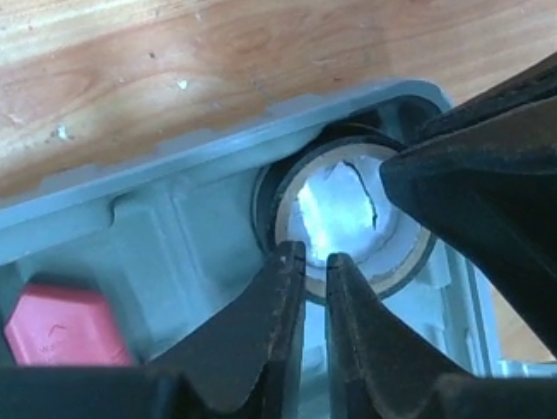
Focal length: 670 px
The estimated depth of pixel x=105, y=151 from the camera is 6 inches.
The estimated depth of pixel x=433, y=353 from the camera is 3 inches.
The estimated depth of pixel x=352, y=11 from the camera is 6 inches.
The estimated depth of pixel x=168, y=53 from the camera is 6 inches.
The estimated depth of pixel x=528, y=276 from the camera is 5 inches.
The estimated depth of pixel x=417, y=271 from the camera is 6 inches.
